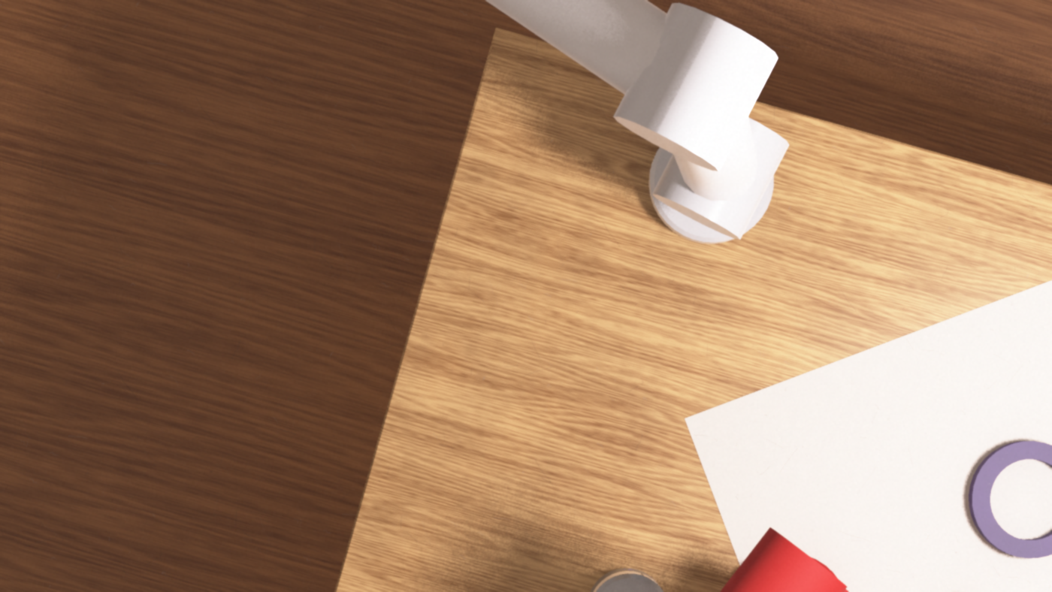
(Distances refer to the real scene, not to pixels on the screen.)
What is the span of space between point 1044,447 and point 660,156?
452mm

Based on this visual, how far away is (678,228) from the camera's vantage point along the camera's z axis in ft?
9.634

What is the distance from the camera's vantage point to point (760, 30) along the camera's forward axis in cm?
365.2

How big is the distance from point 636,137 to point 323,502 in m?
0.837

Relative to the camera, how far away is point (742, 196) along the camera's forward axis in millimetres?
2774

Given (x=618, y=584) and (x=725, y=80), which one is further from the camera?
(x=618, y=584)

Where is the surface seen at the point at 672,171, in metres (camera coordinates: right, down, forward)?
(0.131, -0.111, 2.786)

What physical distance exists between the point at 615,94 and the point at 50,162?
927mm

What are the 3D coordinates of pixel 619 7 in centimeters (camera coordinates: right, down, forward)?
(7.0, -21.6, 234.0)

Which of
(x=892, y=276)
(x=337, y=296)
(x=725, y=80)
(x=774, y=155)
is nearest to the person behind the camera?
(x=725, y=80)

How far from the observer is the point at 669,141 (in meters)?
2.315

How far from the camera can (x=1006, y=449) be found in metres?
2.938

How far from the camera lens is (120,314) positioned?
3.640 meters

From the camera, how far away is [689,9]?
2314mm

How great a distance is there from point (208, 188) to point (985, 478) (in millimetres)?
1110

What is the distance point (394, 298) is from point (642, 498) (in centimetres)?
75.3

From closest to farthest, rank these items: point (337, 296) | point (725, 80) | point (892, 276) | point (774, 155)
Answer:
point (725, 80)
point (774, 155)
point (892, 276)
point (337, 296)

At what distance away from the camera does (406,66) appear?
3651mm

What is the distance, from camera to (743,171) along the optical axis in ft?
8.715

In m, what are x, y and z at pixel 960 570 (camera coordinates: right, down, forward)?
(0.411, 0.259, 2.957)

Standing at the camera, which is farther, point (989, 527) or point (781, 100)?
point (781, 100)

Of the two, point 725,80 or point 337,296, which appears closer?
point 725,80

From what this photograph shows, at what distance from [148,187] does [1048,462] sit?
1203 mm
